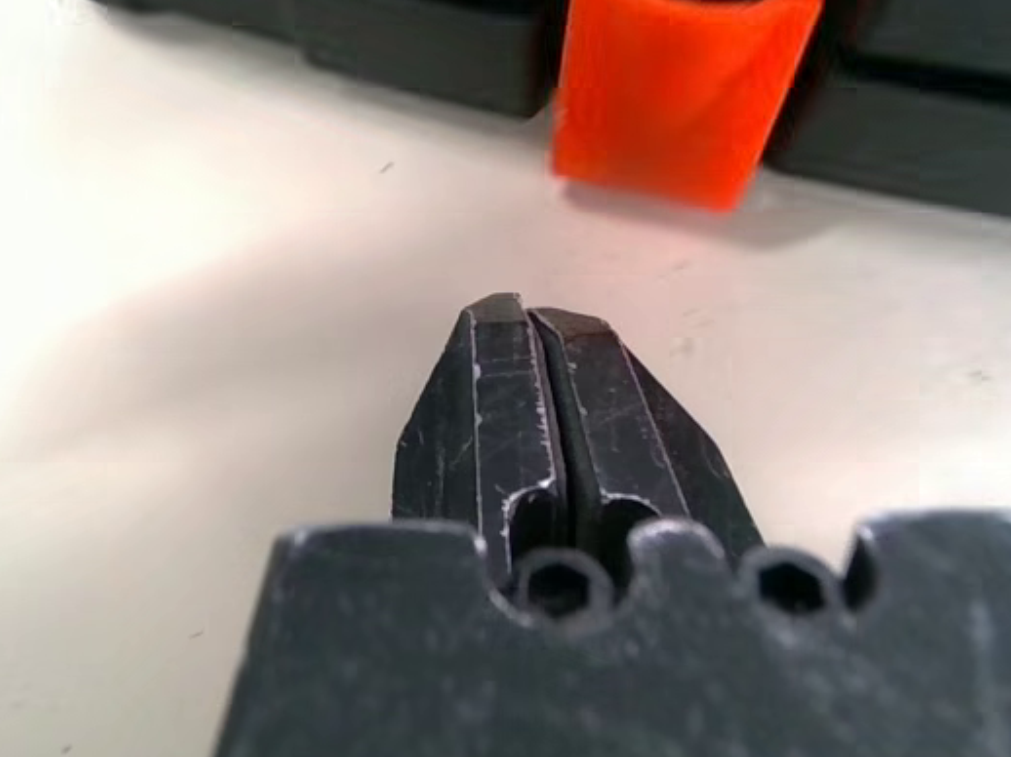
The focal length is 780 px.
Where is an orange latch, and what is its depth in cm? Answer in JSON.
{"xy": [687, 61], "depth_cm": 8.7}
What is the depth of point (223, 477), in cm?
10.4
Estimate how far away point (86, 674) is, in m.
0.094
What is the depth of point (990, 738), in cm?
3.9
